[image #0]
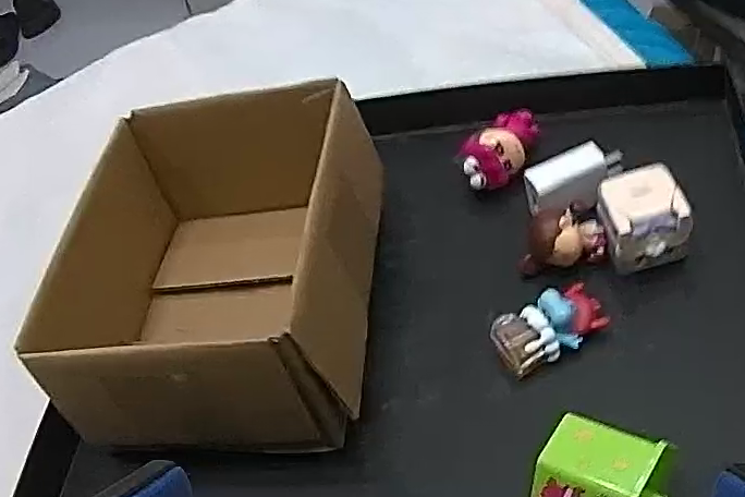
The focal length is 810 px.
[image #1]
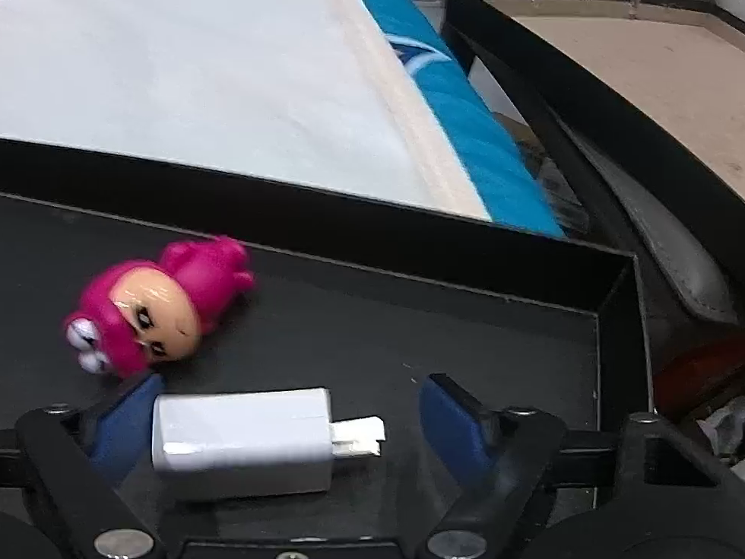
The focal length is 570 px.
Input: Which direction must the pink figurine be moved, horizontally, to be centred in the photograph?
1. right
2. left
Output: 1
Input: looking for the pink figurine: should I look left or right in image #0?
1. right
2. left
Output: 1
